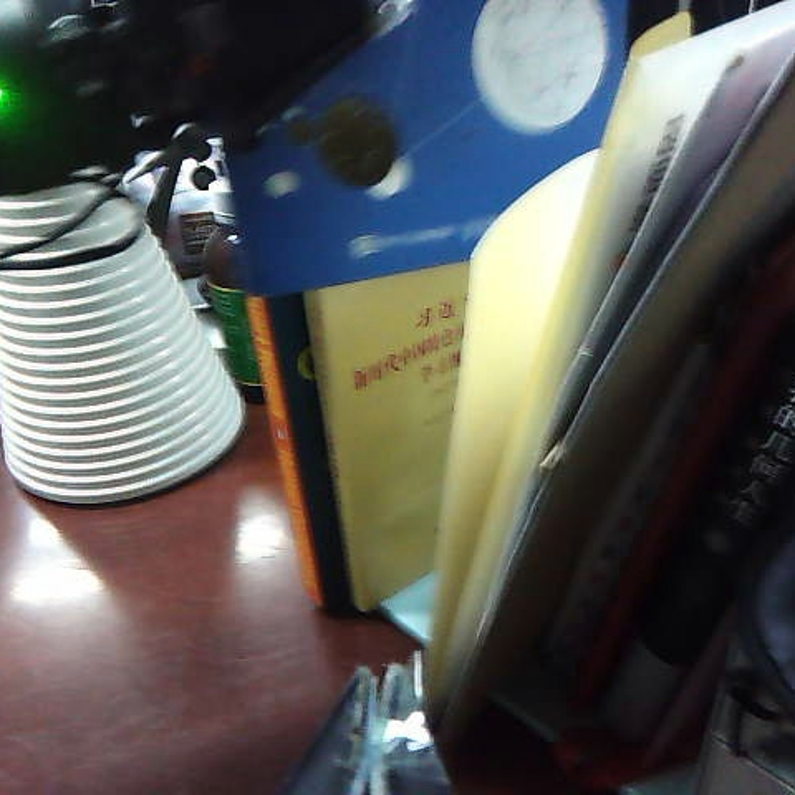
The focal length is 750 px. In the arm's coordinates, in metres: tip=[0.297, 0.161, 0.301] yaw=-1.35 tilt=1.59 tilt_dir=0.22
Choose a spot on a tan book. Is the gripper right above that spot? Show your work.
Tan book: pixel (393, 431)
Spot straight below the gripper: below the picture
Gap right in the picture: about -0.031 m
Gap up in the picture: about 0.260 m
Picture right, in the arm's axes = (cos(yaw), sin(yaw)) = (cos(-1.35), sin(-1.35)) = (0.219, -0.976)
Picture up, in the arm's axes = (-sin(yaw), cos(yaw)) = (0.976, 0.219)
Move = gap right * picture right + gap up * picture up = -0.031 * (0.219, -0.976) + 0.260 * (0.976, 0.219) = (0.247, 0.087) m
Goal = tip + move = (0.297, 0.161) + (0.247, 0.087) = (0.544, 0.248) m
Distance to move = sqrt(0.247^2 + 0.087^2) = 0.262 m
Lined up (within 0.02 m)? 0.262 >= 0.02, so no
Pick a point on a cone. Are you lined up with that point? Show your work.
Cone: pixel (103, 356)
Spot straight below the gripper: below the picture
Gap right in the picture: about -0.227 m
Gap up in the picture: about 0.366 m
Picture right, in the arm's axes = (cos(yaw), sin(yaw)) = (cos(-1.35), sin(-1.35)) = (0.219, -0.976)
Picture up, in the arm's axes = (-sin(yaw), cos(yaw)) = (0.976, 0.219)
Move = gap right * picture right + gap up * picture up = -0.227 * (0.219, -0.976) + 0.366 * (0.976, 0.219) = (0.308, 0.302) m
Goal = tip + move = (0.297, 0.161) + (0.308, 0.302) = (0.605, 0.463) m
Distance to move = sqrt(0.308^2 + 0.302^2) = 0.431 m
Lined up (within 0.02 m)? 0.431 >= 0.02, so no
